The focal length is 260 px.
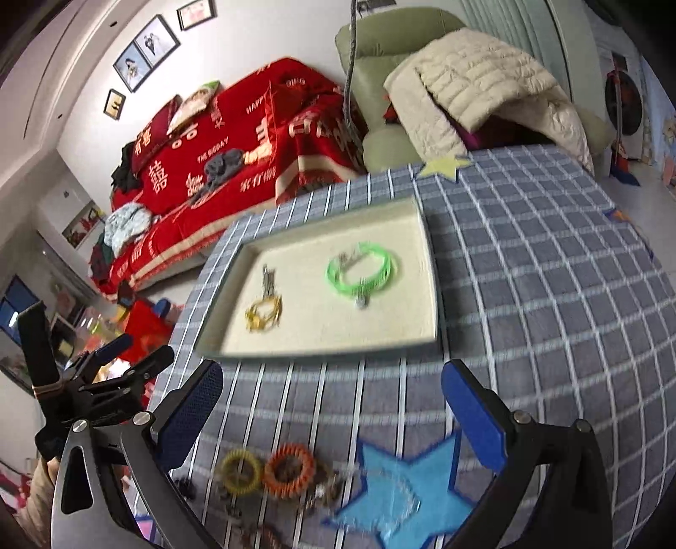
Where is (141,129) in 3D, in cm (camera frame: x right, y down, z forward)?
(-172.1, -144.5, 155.6)

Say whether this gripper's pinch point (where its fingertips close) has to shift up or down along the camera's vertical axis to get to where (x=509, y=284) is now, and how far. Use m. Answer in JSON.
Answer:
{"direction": "up", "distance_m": 0.041}

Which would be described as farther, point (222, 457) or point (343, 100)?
point (343, 100)

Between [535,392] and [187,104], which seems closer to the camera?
[535,392]

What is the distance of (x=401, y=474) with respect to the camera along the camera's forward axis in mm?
158

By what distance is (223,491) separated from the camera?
19.5 centimetres

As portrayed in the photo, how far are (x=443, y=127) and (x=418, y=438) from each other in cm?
64.8

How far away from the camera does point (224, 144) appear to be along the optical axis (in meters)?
1.426

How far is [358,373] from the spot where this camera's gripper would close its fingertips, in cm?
11.4

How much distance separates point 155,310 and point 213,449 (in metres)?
0.539

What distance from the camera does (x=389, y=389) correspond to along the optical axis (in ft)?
0.688

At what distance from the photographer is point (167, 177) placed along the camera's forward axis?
1.640m

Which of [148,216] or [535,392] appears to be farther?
[148,216]

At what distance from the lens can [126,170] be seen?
158.2 centimetres

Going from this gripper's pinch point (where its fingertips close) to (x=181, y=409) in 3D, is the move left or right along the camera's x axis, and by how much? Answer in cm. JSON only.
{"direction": "left", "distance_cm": 5.2}

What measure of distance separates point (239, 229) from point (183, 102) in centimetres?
168.1

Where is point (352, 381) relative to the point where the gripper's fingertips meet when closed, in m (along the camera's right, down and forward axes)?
(0.019, 0.049, 0.101)

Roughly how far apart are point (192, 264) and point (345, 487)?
1.673 m

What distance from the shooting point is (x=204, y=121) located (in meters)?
1.352

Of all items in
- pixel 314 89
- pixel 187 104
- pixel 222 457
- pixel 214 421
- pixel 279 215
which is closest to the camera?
pixel 222 457

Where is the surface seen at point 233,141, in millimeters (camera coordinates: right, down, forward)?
(-627, -951, 1406)

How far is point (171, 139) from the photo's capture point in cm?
144.6

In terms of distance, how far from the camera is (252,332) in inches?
12.67

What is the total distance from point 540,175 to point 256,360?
0.486 m

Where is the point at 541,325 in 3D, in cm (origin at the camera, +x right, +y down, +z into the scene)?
(19.0, 3.4, 17.6)

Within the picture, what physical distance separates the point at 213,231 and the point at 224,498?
127.7cm

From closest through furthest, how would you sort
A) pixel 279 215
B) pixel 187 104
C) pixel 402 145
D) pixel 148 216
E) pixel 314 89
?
1. pixel 279 215
2. pixel 402 145
3. pixel 314 89
4. pixel 187 104
5. pixel 148 216
